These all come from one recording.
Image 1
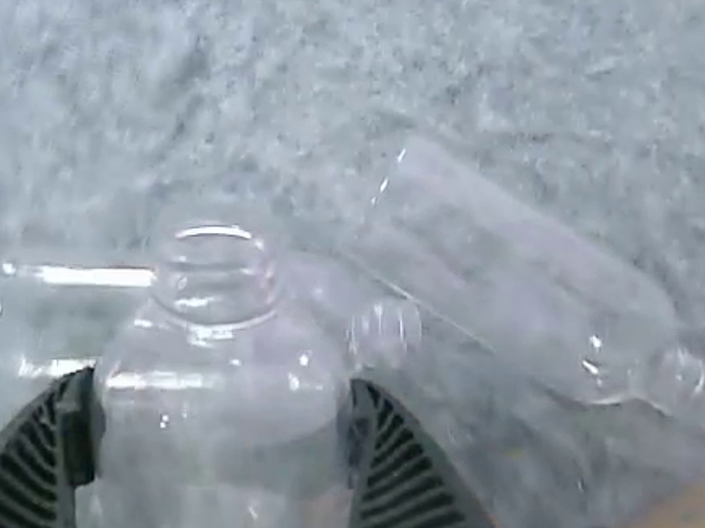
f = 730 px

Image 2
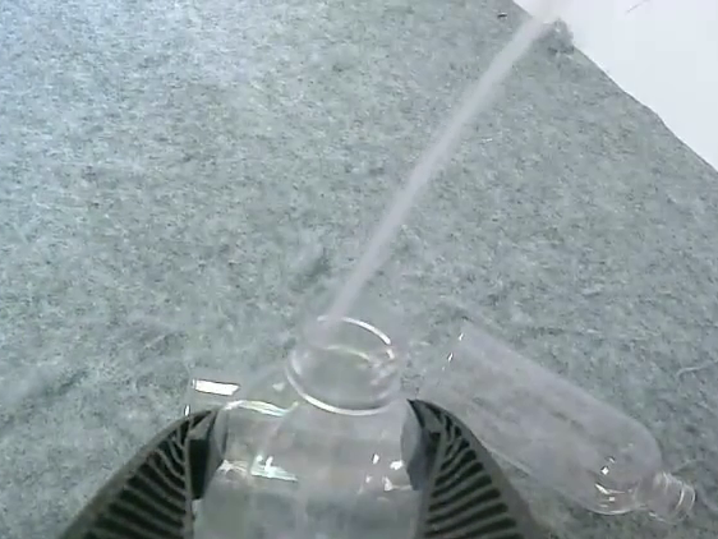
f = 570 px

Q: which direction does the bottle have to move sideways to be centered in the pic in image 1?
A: left
